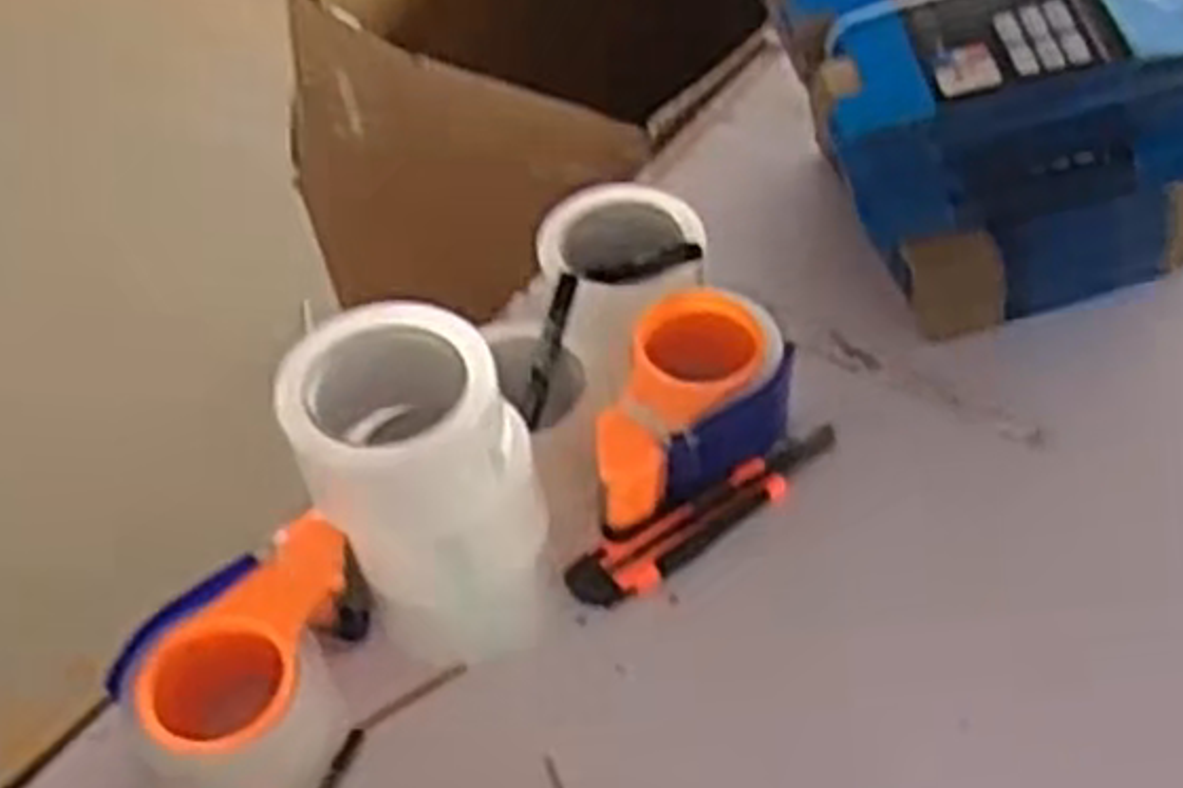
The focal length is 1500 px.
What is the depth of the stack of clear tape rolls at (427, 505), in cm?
79.9
